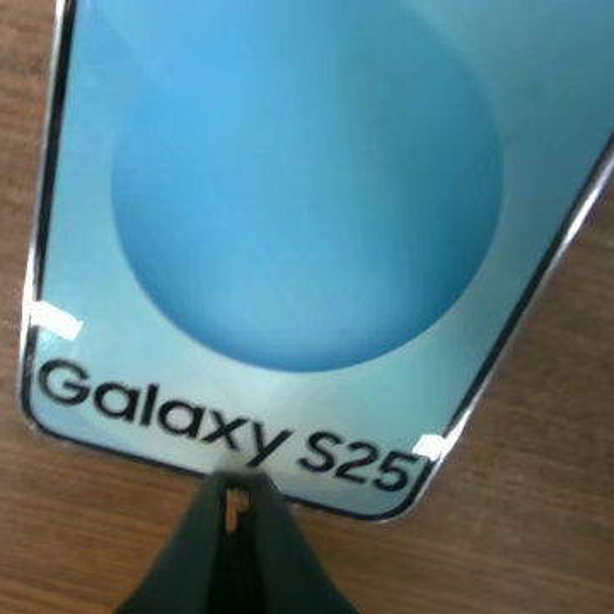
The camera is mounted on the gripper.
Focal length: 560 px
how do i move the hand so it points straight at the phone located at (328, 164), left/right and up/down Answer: 1.2 cm right and 5.8 cm up.
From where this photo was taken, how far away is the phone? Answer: Around 7.0 cm.
